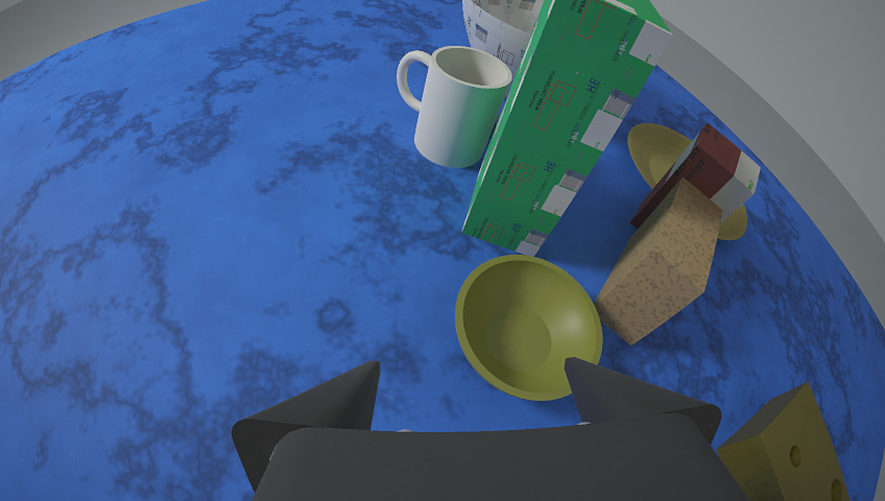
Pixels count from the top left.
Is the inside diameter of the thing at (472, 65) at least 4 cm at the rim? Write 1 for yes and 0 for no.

1

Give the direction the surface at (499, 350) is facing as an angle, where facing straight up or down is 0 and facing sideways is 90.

0 degrees

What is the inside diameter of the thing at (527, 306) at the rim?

10 cm

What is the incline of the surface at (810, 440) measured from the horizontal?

0 degrees

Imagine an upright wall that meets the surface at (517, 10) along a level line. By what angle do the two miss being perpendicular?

67 degrees

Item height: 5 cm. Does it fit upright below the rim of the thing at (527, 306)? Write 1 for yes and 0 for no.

0

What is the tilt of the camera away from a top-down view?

37 degrees

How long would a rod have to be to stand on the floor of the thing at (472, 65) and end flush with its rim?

9 cm

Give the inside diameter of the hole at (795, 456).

2 cm

